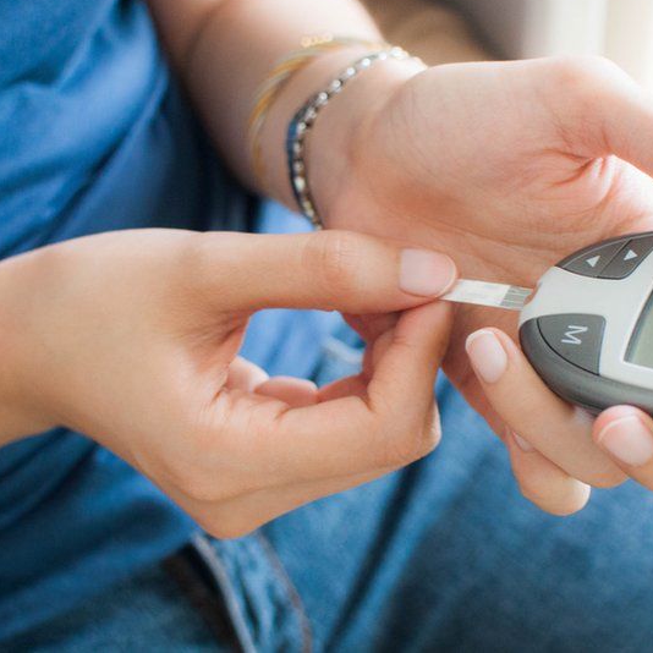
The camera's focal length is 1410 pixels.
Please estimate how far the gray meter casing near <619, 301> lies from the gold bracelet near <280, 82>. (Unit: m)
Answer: 0.139 m.
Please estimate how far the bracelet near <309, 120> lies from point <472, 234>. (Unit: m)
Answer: 0.062 m.
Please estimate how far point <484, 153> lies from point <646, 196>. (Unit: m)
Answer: 0.045 m.
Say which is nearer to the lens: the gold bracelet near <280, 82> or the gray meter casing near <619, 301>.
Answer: The gray meter casing.
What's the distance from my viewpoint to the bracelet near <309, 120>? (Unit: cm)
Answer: 40.6 cm.
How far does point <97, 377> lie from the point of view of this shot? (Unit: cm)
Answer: 34.2 cm.
